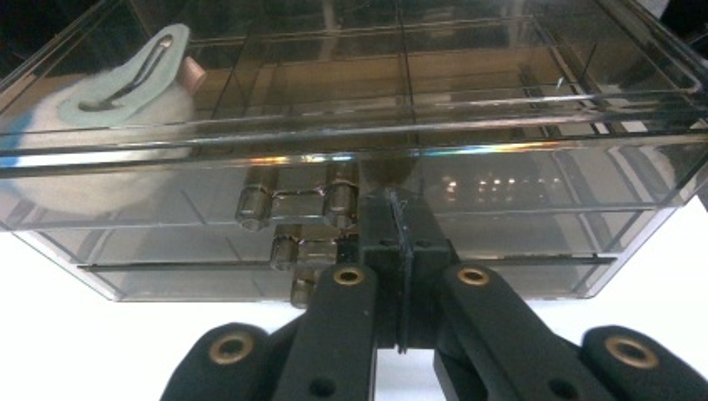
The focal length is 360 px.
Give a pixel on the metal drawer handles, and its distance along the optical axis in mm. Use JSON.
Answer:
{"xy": [293, 201], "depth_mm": 97}

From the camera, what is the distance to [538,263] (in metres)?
0.13

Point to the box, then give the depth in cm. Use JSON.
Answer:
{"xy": [516, 142], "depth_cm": 9.2}

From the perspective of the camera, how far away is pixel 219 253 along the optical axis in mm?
146

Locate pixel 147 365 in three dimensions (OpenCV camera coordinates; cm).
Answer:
(-9.5, 7.6, 16.6)

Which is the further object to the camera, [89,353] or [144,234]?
[89,353]

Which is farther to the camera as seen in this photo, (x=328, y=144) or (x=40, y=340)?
(x=40, y=340)

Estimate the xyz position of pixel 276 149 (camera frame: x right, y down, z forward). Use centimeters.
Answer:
(-1.9, -1.3, 9.1)

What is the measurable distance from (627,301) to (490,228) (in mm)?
105

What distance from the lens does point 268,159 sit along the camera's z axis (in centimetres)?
9.2

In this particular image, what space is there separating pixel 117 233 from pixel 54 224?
0.02m

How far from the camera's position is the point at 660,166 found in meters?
0.10

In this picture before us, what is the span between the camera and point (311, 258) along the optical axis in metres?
0.12

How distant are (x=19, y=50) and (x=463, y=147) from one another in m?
1.63

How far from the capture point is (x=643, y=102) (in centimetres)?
9.9

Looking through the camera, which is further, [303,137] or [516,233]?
[516,233]

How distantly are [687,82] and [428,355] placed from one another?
0.423 ft

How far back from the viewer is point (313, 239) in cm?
12.2

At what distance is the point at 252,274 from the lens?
15.7 cm
